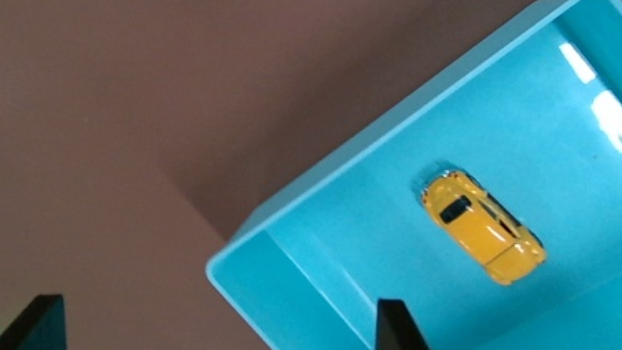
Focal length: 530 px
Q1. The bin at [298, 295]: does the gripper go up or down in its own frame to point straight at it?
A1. down

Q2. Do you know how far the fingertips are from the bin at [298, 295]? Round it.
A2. 32 centimeters

